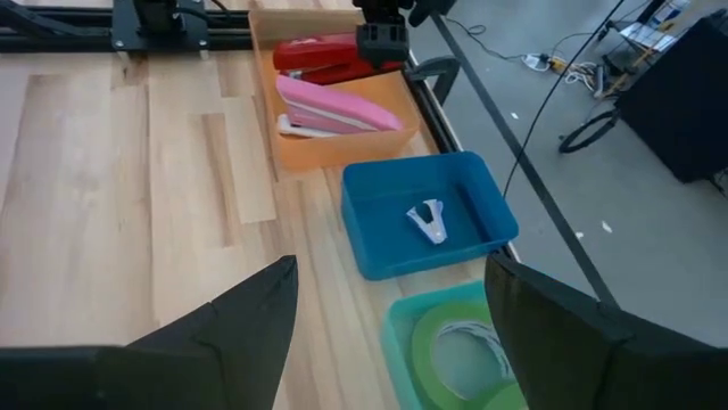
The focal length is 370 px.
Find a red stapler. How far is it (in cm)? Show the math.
Location: (320, 58)
Edge pixels: (334, 35), (340, 81)
Size in the image = sqrt((340 - 334)^2 + (81 - 35)^2) = 46 px
True size ≈ 5.9 cm
Distance from the camera = focal length * true size / size in the image = 370 * 5.9 / 46 = 47.5 cm
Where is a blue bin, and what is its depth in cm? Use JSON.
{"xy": [388, 186], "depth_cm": 46.8}
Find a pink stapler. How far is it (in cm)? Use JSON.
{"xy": [327, 113], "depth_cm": 46.4}
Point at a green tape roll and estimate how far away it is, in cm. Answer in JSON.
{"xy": [453, 312], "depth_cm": 39.6}
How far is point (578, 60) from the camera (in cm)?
241.5
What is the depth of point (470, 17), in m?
2.44
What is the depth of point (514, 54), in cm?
230.1
